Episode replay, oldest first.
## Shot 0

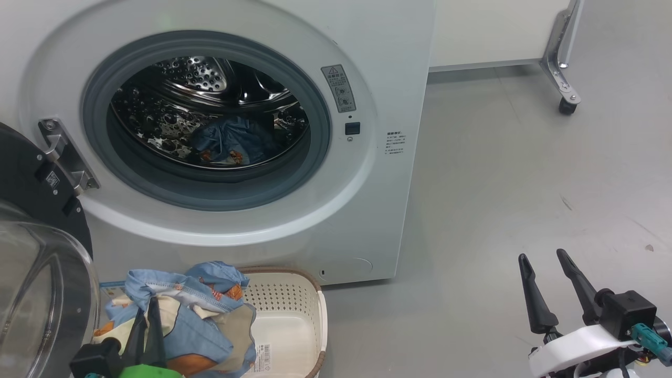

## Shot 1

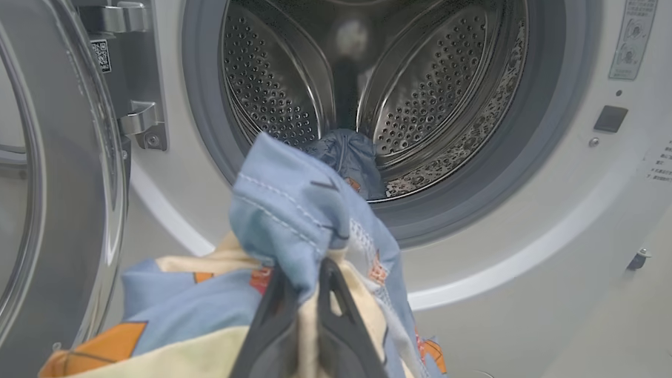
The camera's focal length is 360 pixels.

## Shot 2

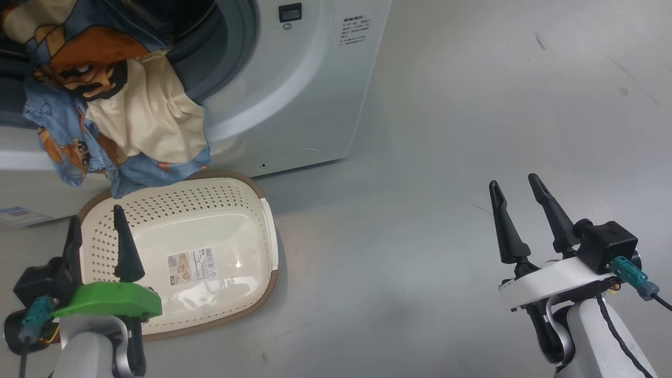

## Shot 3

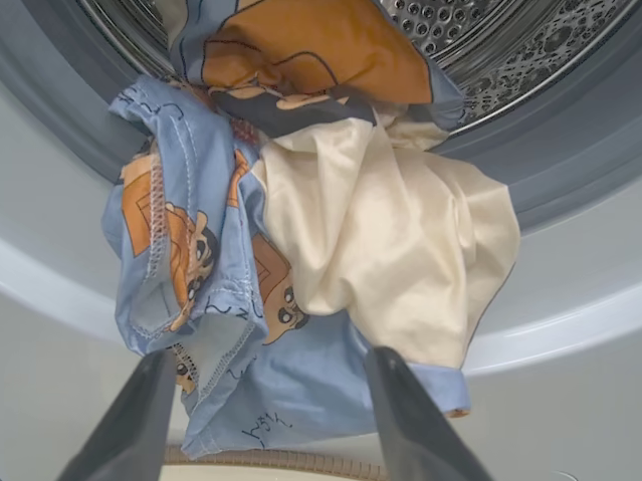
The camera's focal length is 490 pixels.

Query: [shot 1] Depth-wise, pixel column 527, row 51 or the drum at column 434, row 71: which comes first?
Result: Pixel column 527, row 51.
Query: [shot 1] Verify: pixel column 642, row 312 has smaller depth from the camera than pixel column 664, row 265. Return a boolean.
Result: True
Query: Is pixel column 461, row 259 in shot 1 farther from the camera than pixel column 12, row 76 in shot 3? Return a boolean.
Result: True
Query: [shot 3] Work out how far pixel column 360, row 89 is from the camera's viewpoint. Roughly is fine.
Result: 0.23 m.
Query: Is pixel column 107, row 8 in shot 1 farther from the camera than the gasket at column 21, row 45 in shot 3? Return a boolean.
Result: True
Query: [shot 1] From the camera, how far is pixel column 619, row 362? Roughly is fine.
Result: 0.72 m.
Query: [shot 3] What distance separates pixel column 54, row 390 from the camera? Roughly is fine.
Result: 0.26 m.
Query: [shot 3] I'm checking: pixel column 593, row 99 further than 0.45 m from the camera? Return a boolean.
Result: False
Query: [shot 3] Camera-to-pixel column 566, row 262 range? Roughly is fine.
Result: 0.25 m.
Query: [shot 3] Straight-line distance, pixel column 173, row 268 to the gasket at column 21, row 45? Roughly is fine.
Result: 0.09 m.
